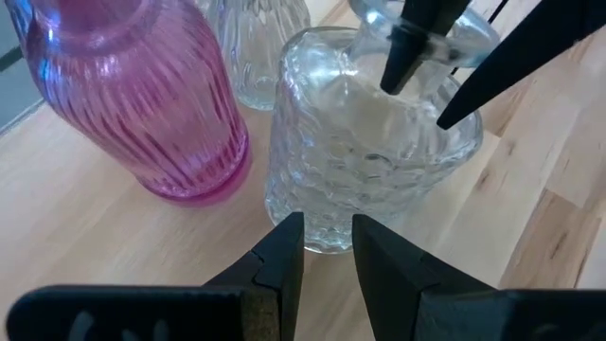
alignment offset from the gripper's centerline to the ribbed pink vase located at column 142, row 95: Left by 6.3cm, then up by 4.5cm
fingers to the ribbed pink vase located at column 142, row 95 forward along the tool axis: 0.5cm
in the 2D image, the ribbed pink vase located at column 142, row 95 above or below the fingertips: Above
